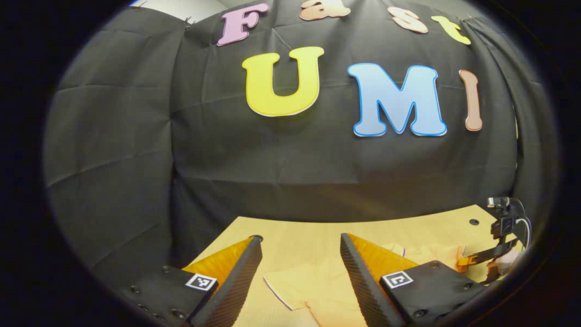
Query: quick check: the spot at 201,171 or the spot at 371,213 closer to cam?
Result: the spot at 371,213
Query: From the camera's point of view, which is nearer: the spot at 358,226 or the spot at 182,203?
Result: the spot at 358,226
Query: How big is the depth gap between the spot at 318,139 and the spot at 275,262?
Result: about 0.195 metres
Query: What distance is there between the spot at 201,171 and the spot at 275,262?
Result: about 0.604 metres
Query: Measure the spot at 371,213 to the spot at 358,226, straight line.
Result: about 0.086 metres
